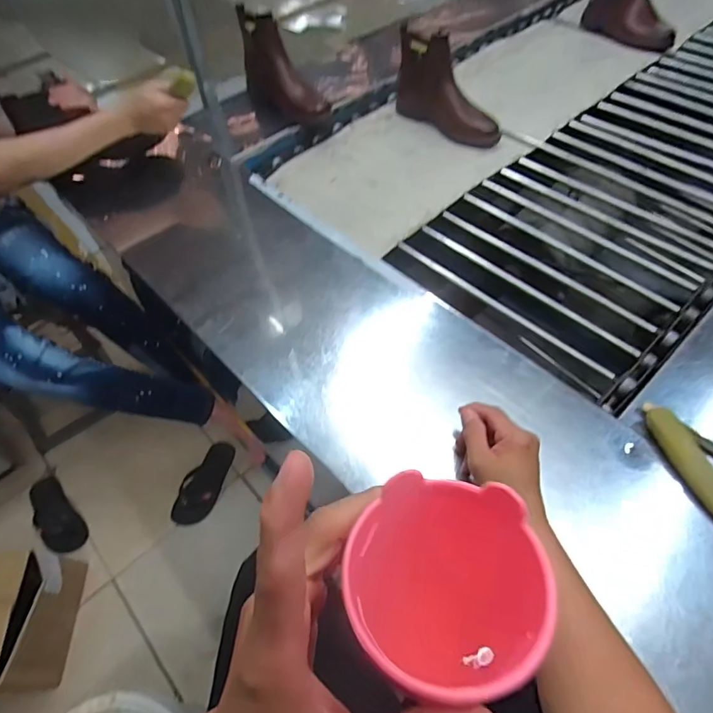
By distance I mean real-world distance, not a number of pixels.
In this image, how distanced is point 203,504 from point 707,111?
5.099 feet

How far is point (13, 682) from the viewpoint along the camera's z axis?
1022mm

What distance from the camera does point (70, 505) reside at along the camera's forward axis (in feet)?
4.11

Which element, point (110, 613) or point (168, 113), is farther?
point (110, 613)

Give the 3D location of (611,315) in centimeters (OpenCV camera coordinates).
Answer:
(39.8, -6.4, 73.4)

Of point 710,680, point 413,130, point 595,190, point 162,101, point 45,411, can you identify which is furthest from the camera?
point 45,411

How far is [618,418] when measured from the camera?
0.58m

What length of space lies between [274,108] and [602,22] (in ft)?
2.94

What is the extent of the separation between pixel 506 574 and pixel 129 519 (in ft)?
4.31

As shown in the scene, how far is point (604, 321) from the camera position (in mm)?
738

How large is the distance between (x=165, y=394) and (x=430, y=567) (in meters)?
0.94

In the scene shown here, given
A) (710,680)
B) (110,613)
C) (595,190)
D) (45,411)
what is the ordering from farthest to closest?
1. (45,411)
2. (110,613)
3. (595,190)
4. (710,680)

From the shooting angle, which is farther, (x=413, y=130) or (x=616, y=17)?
(x=616, y=17)

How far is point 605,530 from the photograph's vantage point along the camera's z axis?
20.11 inches

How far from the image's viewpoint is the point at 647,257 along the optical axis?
81.0 centimetres

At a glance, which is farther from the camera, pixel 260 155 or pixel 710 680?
pixel 260 155

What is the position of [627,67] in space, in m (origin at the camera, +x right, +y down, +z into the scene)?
(0.661, -0.705, 1.148)

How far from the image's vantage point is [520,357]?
2.069 ft

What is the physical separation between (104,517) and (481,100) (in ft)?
4.61

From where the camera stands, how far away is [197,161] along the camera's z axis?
101.4 cm

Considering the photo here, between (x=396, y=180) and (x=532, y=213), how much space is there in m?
0.27

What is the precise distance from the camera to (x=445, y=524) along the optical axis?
0.20 meters

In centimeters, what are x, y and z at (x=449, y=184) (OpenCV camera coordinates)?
(18.2, -33.7, 91.5)
